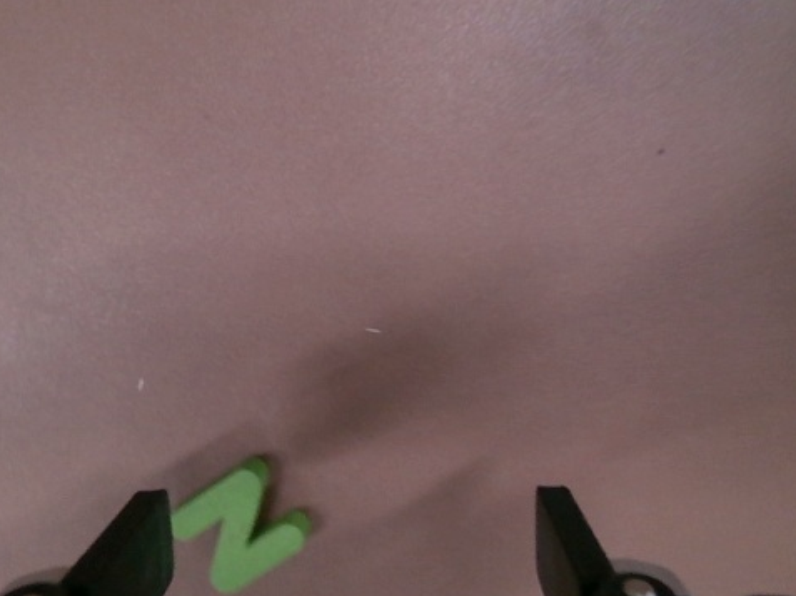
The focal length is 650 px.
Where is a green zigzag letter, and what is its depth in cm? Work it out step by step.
Location: (246, 555)
Endpoints: (211, 486), (273, 567)
Size in pixels = sqrt((273 - 211)^2 + (567 - 486)^2) = 102 px
Physical size: about 3.0 cm
Depth = focal length * physical size / size in pixels = 650 * 3.0 / 102 = 19.1 cm
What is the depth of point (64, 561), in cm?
19.7
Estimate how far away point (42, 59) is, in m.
0.175
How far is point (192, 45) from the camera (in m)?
0.173
